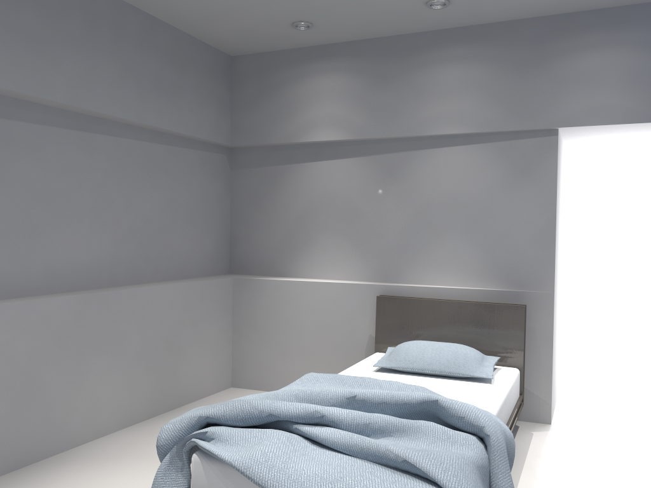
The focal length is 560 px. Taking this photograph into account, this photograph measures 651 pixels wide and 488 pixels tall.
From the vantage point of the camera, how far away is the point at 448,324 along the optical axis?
153 inches

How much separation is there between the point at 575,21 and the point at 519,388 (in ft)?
7.97

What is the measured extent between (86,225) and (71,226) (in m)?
0.11

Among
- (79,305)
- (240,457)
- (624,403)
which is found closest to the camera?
(240,457)

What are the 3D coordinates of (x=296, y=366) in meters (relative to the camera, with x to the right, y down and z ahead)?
(-0.23, 0.96, 4.42)

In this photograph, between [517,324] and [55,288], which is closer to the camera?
[55,288]

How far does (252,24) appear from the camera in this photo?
13.1 ft

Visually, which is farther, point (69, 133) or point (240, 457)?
point (69, 133)

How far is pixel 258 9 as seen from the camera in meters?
3.73

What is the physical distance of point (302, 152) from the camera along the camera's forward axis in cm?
460

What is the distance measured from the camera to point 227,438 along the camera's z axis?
7.09 feet

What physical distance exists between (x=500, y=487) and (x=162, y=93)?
324 cm

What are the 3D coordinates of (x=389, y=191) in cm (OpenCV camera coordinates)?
(49, -40, 429)

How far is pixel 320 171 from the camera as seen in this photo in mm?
4540

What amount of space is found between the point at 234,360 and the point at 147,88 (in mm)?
2200

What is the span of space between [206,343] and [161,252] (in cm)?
78

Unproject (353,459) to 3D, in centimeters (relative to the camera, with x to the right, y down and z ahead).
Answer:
(10, 80, 209)

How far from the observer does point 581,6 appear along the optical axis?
3.60 metres

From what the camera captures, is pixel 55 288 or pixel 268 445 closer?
pixel 268 445

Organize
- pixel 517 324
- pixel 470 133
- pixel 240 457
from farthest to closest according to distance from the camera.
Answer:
pixel 470 133
pixel 517 324
pixel 240 457

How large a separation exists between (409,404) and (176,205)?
8.48 feet

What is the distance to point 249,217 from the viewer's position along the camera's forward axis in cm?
484

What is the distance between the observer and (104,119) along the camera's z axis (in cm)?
364
